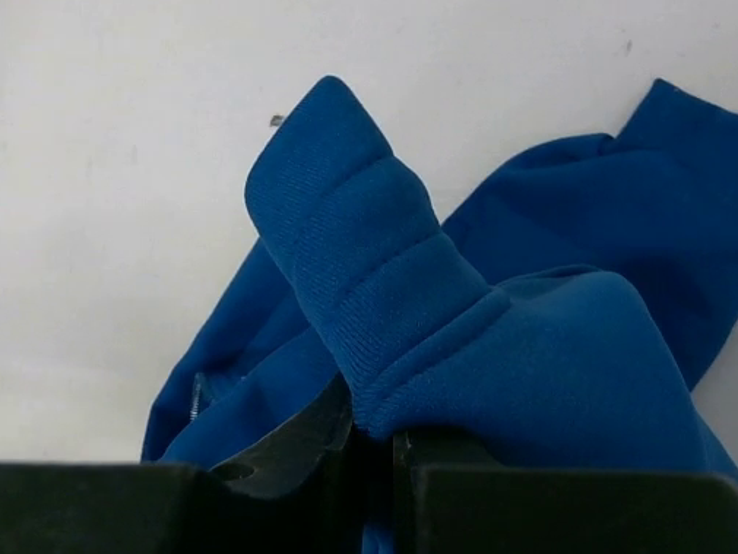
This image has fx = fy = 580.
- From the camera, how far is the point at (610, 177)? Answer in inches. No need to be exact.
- 13 inches from the camera.
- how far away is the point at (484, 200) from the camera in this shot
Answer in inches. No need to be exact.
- 14 inches from the camera.
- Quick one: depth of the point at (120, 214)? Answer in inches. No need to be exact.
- I'd say 22 inches.
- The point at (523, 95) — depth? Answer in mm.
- Depth: 375 millimeters.
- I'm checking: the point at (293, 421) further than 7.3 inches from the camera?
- No.
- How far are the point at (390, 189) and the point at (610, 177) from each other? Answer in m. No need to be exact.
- 0.25 meters or so.
